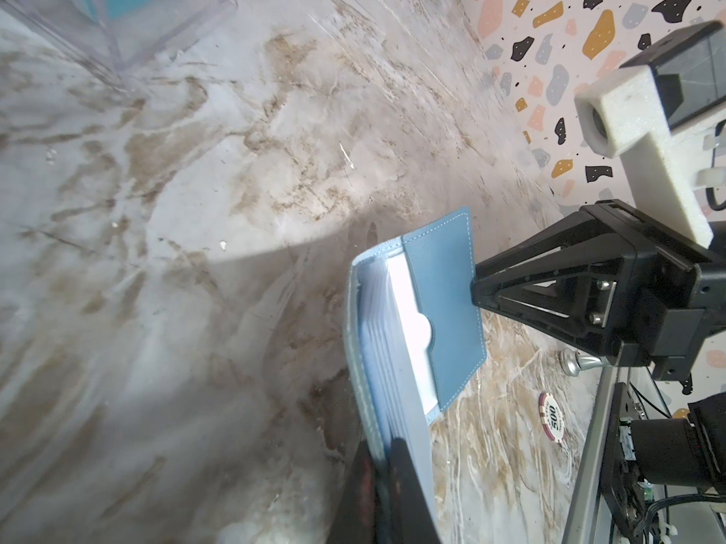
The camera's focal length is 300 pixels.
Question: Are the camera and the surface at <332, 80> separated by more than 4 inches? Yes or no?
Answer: yes

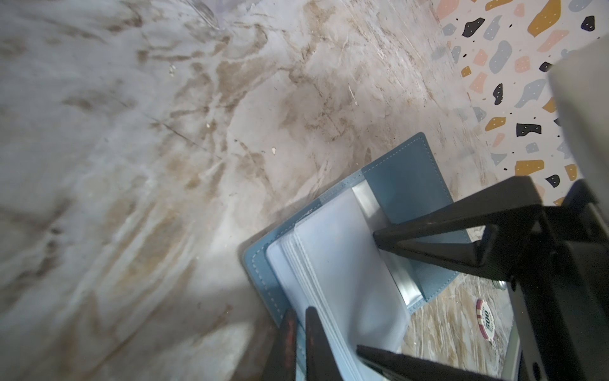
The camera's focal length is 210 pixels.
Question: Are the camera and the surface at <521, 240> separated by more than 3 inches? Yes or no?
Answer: yes

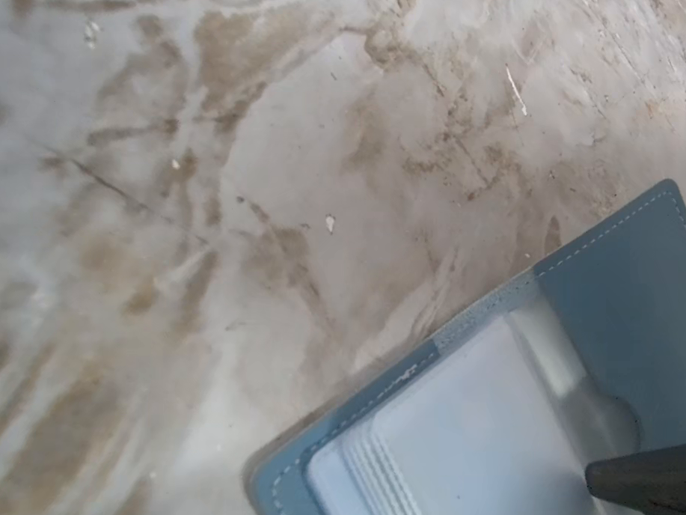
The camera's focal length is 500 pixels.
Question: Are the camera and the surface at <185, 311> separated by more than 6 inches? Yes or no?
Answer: no

